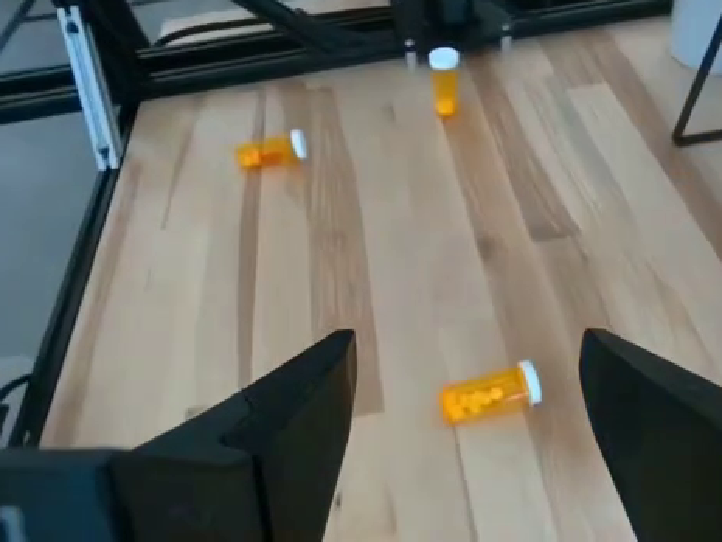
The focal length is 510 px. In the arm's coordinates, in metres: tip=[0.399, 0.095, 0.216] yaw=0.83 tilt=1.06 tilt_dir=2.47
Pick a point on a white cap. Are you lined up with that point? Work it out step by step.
White cap: at (527, 365)
Spot straight below the gripper: below the picture
Offset right in the picture: about 0.030 m
Offset up in the picture: about 0.099 m
Picture right, in the arm's axes = (cos(yaw), sin(yaw)) = (cos(0.83), sin(0.83)) = (0.675, 0.738)
Picture up, in the arm's axes = (-sin(yaw), cos(yaw)) = (-0.738, 0.675)
Move = offset right * picture right + offset up * picture up = 0.030 * (0.675, 0.738) + 0.099 * (-0.738, 0.675) = (-0.053, 0.089) m
New position = tip + move = (0.399, 0.095) + (-0.053, 0.089) = (0.346, 0.184) m
Length of the move = sqrt((-0.053)^2 + 0.089^2) = 0.104 m
Lined up (within 0.02 m)? 0.104 >= 0.02, so no
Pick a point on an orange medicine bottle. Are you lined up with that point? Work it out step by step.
Orange medicine bottle: at (502, 393)
Spot straight below the gripper: below the picture
Offset right in the picture: about 0.013 m
Offset up in the picture: about 0.085 m
Picture right, in the arm's axes = (cos(yaw), sin(yaw)) = (cos(0.83), sin(0.83)) = (0.675, 0.738)
Picture up, in the arm's axes = (-sin(yaw), cos(yaw)) = (-0.738, 0.675)
Move = offset right * picture right + offset up * picture up = 0.013 * (0.675, 0.738) + 0.085 * (-0.738, 0.675) = (-0.054, 0.067) m
New position = tip + move = (0.399, 0.095) + (-0.054, 0.067) = (0.345, 0.162) m
Length of the move = sqrt((-0.054)^2 + 0.067^2) = 0.086 m
Lined up (within 0.02 m)? 0.086 >= 0.02, so no
